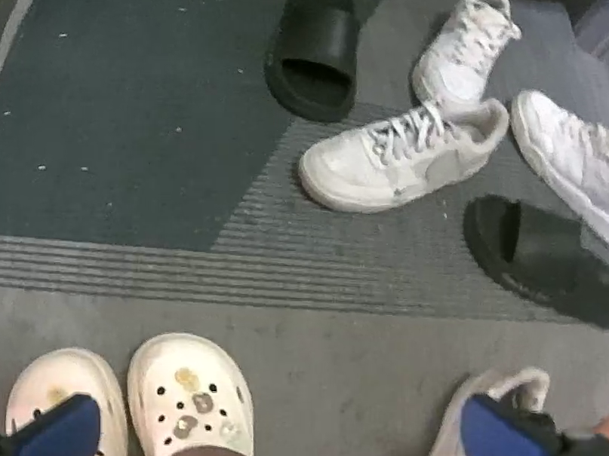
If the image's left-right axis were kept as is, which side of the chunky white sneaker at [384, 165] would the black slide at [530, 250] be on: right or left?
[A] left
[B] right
B

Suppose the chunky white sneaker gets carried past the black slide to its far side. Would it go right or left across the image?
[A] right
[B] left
A

